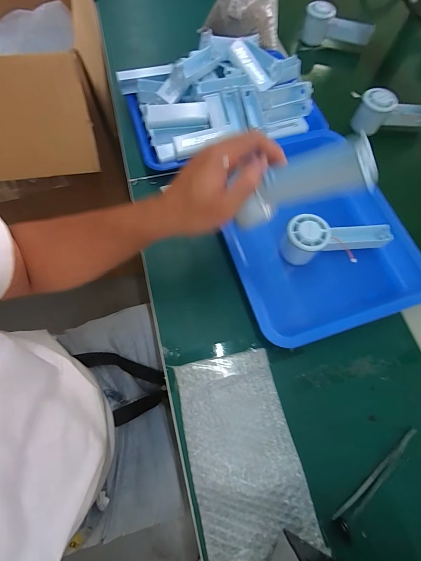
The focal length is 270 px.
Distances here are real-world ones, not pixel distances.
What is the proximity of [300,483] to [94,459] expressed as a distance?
0.819 ft

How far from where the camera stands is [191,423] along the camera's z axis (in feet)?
1.122

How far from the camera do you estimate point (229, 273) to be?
0.424 meters

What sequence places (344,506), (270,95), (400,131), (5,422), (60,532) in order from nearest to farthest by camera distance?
(5,422)
(60,532)
(344,506)
(270,95)
(400,131)

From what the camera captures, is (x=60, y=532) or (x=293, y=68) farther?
(x=293, y=68)

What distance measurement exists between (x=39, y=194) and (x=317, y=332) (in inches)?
21.81

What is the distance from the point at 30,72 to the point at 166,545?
1315 millimetres

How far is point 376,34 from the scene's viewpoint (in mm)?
1389

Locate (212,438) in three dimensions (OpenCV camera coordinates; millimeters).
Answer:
(3, 193, 336)

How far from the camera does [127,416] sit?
17.36 inches

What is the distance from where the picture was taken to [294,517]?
0.310 metres

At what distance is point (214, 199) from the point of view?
249 millimetres

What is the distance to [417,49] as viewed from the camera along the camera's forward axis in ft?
3.642

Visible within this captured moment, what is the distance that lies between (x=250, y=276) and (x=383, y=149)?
18.92 inches

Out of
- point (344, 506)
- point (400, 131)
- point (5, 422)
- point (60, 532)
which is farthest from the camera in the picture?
point (400, 131)

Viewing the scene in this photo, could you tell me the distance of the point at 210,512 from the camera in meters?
0.310

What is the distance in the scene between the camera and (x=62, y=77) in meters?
0.468

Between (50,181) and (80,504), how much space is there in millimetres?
517

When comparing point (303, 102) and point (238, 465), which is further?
point (303, 102)

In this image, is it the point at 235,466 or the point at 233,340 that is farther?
the point at 233,340

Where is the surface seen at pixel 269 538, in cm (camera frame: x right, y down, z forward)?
(6.6, 28.5, 30.4)

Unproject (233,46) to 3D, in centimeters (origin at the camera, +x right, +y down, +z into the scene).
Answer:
(4.2, -43.1, 50.7)

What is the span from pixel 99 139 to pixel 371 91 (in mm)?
559
